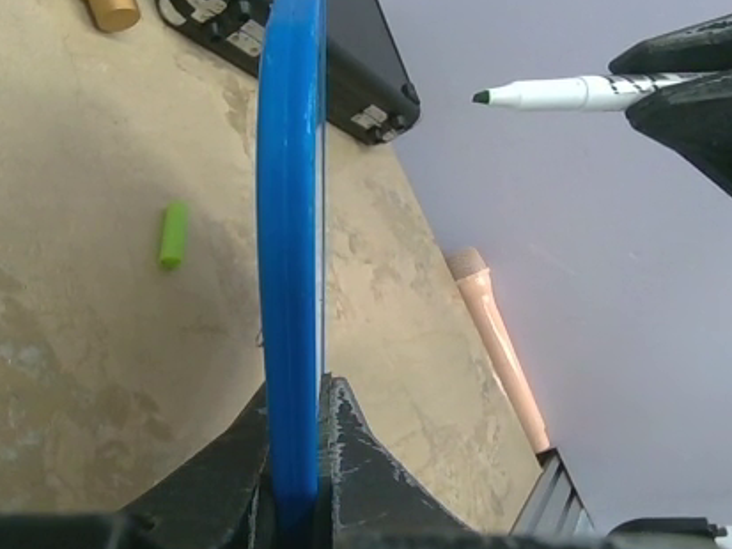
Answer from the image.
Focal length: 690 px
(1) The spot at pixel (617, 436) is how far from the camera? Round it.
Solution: Estimated at 0.73 m.
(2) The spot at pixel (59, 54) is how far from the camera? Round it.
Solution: Estimated at 0.36 m.
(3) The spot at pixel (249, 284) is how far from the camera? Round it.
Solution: Estimated at 0.41 m.
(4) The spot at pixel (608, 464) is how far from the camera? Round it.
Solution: Estimated at 0.73 m.
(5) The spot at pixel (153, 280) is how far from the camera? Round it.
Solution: Estimated at 0.34 m.
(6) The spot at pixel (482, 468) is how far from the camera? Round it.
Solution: Estimated at 0.60 m.
